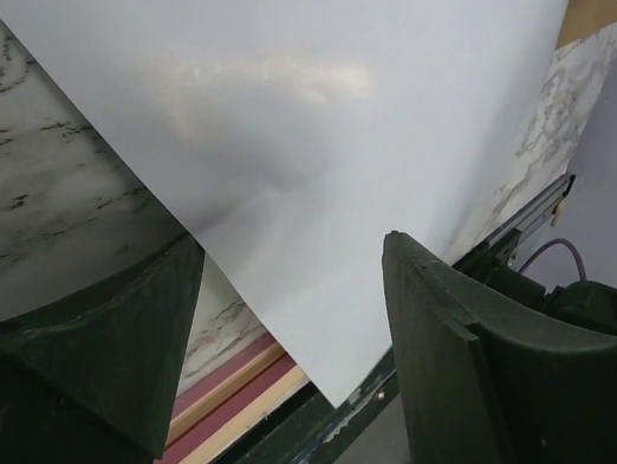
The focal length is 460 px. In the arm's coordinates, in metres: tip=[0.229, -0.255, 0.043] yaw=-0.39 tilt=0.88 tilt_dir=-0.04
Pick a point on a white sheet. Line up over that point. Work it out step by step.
White sheet: pixel (313, 70)
Spot straight below the gripper: (234, 206)
Offset right in the image ~ 0.040 m
Offset up in the image ~ 0.039 m
Image right, in the arm's axes = (cos(yaw), sin(yaw)) = (cos(-0.39), sin(-0.39)) = (0.925, -0.380)
Image up, in the arm's axes = (-sin(yaw), cos(yaw)) = (0.380, 0.925)
Move = offset right * image right + offset up * image up = 0.040 * (0.925, -0.380) + 0.039 * (0.380, 0.925) = (0.052, 0.021) m
Goal = tip + move = (0.229, -0.255) + (0.052, 0.021) = (0.281, -0.234) m
Distance to move = sqrt(0.052**2 + 0.021**2) = 0.056 m
Lined up before moving (within 0.02 m)? 0.056 >= 0.02, so no
